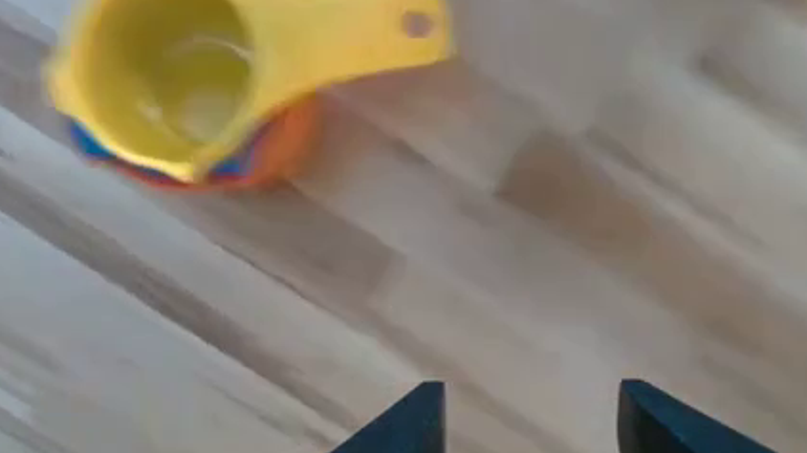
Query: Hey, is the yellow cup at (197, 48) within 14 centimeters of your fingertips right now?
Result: no
